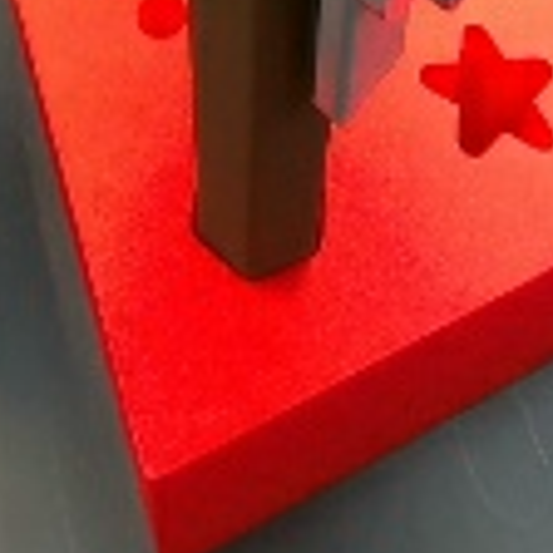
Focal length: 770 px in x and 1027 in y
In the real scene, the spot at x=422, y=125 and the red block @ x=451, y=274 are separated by thirty-five millimetres, point to point.
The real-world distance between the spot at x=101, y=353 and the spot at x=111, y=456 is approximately twenty-four millimetres.
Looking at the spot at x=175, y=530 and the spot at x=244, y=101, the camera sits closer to the spot at x=244, y=101.
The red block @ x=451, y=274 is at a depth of one hundred eighty-seven millimetres.
